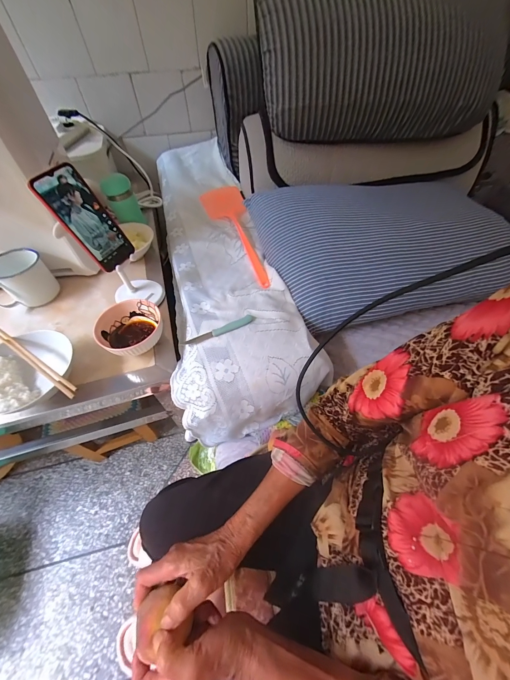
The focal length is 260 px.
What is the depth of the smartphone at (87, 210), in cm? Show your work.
Opposite edges: (45, 171), (121, 265)
True size across the view ≈ 20.6 cm
Size in pixels = sqrt((121 - 45)^2 + (265 - 171)^2) = 121 px
Distance from the camera = focal length * true size / size in pixels = 260 * 20.6 / 121 = 44.3 cm
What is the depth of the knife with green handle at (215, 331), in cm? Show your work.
Opposite edges: (189, 344), (255, 316)
True size across the view ≈ 13.4 cm
Size in pixels = sqrt((255 - 189)^2 + (344 - 316)^2) = 72 px
Distance from the camera = focal length * true size / size in pixels = 260 * 13.4 / 72 = 48.4 cm
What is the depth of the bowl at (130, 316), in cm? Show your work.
Opposite edges: (93, 329), (162, 329)
True size across the view ≈ 13.2 cm
Size in pixels = 162 - 93 = 69 px
Distance from the camera = focal length * true size / size in pixels = 260 * 13.2 / 69 = 49.7 cm
